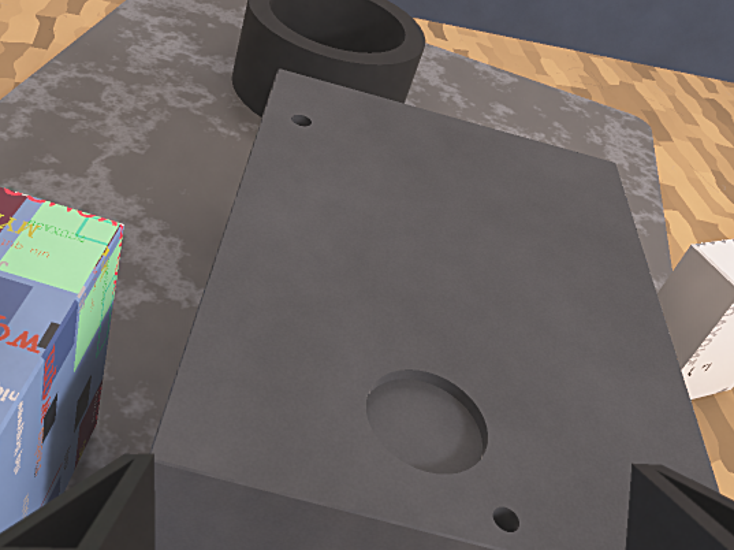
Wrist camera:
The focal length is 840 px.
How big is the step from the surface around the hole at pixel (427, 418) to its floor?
0.4 cm

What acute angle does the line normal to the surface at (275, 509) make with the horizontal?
0°

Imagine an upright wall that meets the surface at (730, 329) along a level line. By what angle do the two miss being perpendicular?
90°

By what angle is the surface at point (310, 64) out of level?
90°

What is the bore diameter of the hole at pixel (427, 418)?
3.2 cm

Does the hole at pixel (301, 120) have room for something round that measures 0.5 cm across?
yes

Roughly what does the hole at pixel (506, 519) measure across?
0.6 cm

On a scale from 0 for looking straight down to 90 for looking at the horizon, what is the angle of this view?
51°

